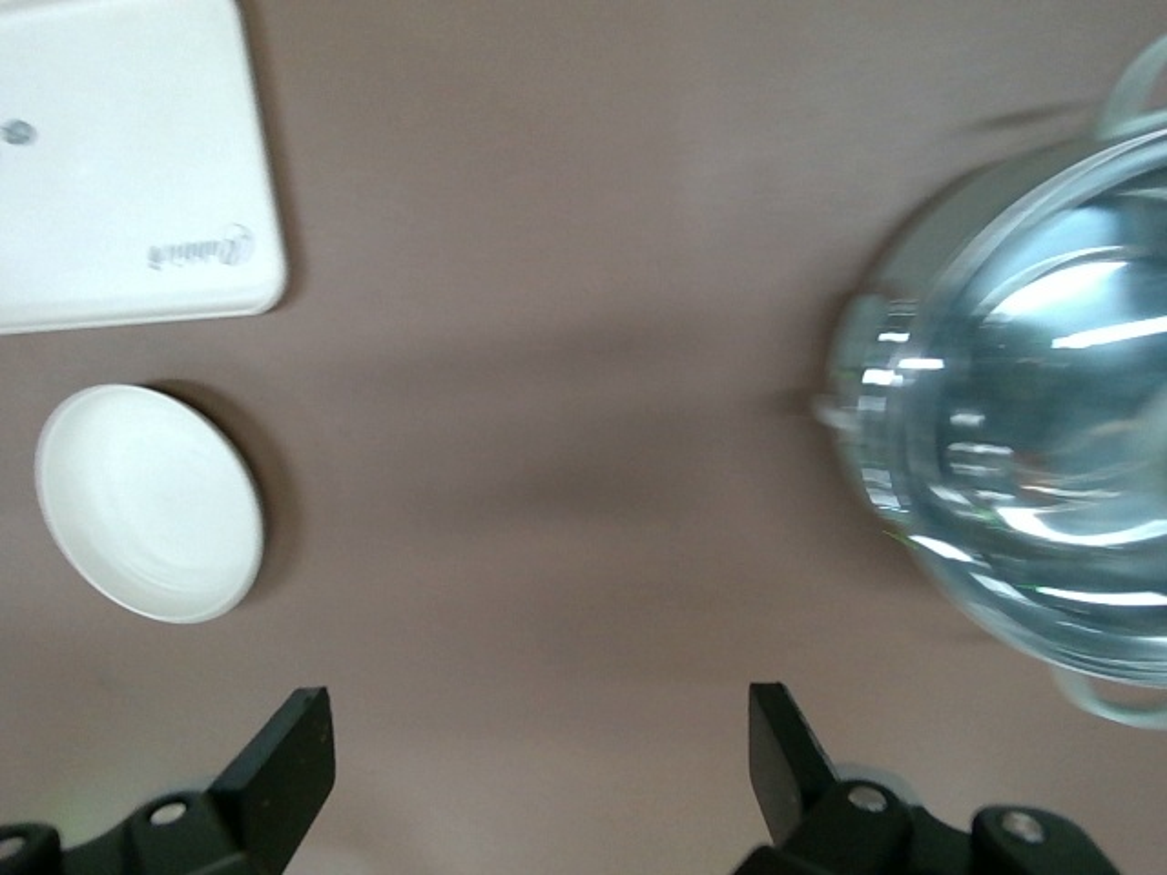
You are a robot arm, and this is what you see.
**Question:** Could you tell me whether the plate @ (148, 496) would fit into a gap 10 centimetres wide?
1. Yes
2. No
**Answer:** 2.

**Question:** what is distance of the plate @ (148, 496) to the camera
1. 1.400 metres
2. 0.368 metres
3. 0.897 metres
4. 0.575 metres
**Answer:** 4.

